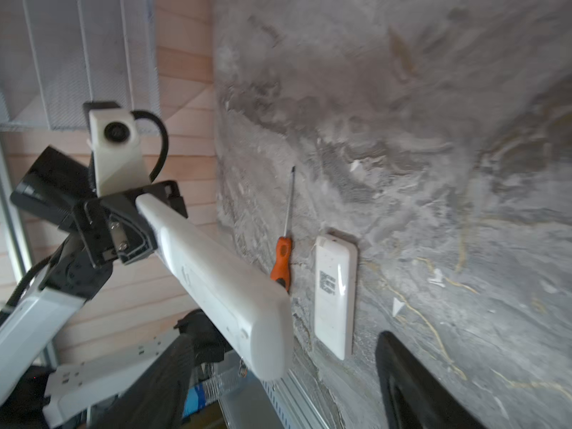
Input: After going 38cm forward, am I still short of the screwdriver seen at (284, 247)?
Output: no
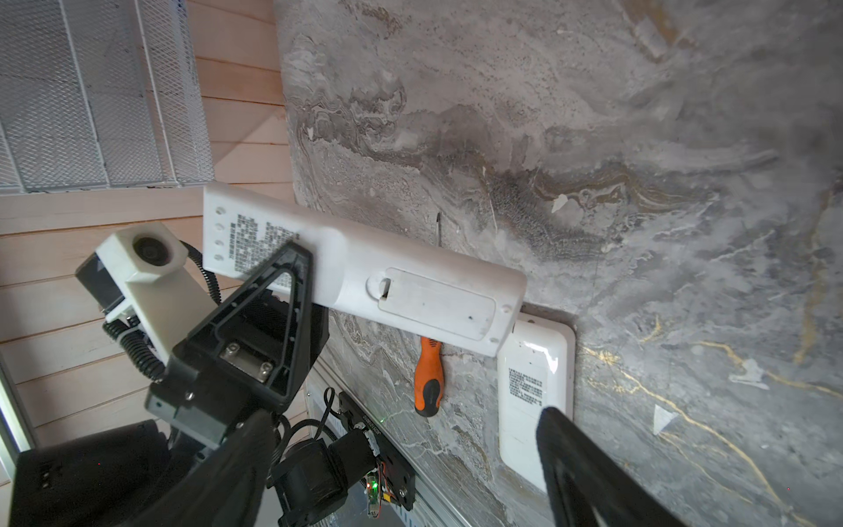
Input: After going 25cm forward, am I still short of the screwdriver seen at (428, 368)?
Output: no
